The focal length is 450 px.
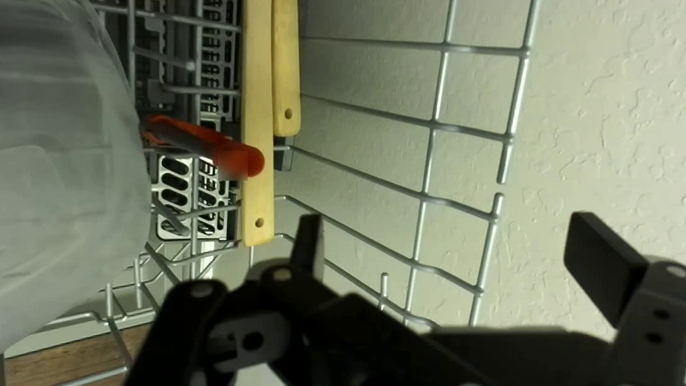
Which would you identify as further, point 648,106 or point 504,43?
point 504,43

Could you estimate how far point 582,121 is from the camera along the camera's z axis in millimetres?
313

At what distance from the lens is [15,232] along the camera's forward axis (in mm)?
191

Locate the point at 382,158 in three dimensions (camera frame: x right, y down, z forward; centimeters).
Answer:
(4.0, -3.4, 45.1)

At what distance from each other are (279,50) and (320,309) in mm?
248

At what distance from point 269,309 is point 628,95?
0.289 meters

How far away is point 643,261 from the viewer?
0.123 metres

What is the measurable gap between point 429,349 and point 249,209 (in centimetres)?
26.0

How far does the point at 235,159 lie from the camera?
21.1 cm

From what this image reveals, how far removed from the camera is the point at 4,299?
19.8cm

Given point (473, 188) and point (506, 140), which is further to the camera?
point (473, 188)

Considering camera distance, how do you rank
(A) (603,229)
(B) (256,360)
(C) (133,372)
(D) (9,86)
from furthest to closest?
1. (D) (9,86)
2. (A) (603,229)
3. (B) (256,360)
4. (C) (133,372)

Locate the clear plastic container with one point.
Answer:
(52, 169)

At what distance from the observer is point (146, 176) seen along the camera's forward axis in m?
0.227

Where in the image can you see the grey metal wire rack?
[432,124]

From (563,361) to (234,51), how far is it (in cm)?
26.8

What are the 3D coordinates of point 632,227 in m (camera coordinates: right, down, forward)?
(0.195, 0.023, 0.296)

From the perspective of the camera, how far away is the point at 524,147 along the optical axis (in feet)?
1.131

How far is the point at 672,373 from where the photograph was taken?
7.2 centimetres

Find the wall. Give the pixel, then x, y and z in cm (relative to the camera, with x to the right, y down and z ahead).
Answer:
(595, 89), at (17.5, -7.2, 30.4)
